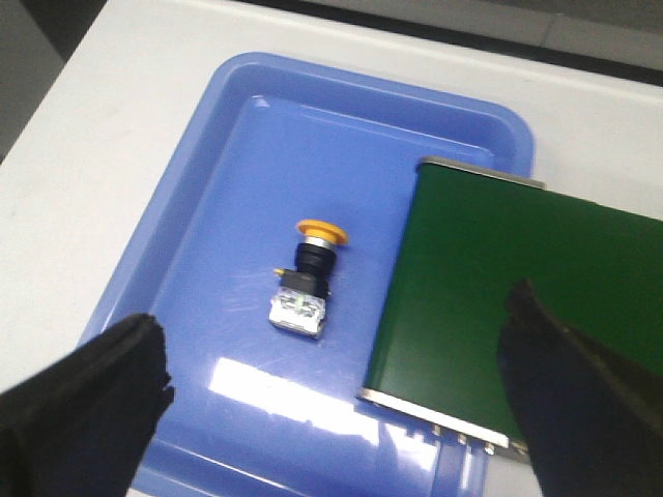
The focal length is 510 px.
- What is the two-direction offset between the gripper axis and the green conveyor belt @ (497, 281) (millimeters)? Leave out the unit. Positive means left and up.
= [-102, -66]
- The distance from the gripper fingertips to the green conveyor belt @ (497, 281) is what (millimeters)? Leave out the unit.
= 215
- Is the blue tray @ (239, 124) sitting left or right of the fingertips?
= left
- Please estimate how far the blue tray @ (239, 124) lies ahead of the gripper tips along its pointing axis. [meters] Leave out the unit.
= 0.346
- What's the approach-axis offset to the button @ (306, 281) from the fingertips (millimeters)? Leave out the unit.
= 213
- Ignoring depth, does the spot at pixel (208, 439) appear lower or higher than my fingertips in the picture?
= lower
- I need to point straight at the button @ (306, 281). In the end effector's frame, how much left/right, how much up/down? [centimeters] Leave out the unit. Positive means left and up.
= [1.4, -8.3]
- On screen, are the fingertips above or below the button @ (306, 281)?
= below
